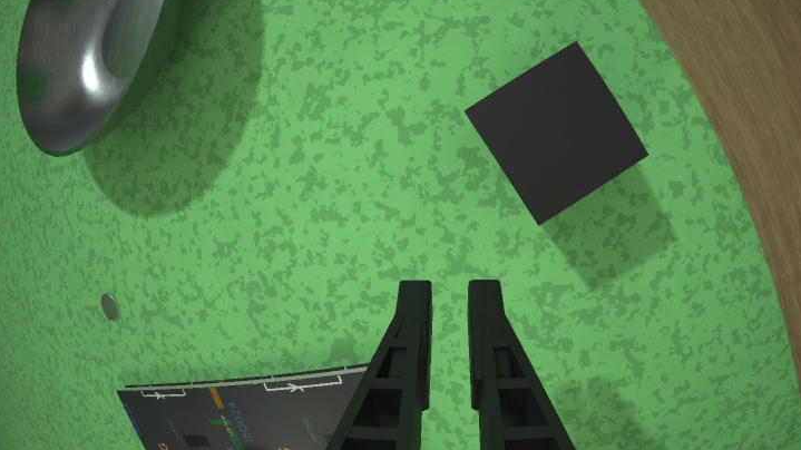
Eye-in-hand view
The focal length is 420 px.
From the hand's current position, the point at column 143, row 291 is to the left.
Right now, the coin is 25.6 centimetres from the gripper tips.
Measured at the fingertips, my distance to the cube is 6.3 centimetres.
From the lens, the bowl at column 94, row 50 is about 18.3 centimetres away.
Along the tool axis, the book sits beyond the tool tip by 2.8 centimetres.
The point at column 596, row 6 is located 14.3 centimetres from the end effector's fingertips.
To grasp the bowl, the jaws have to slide left.
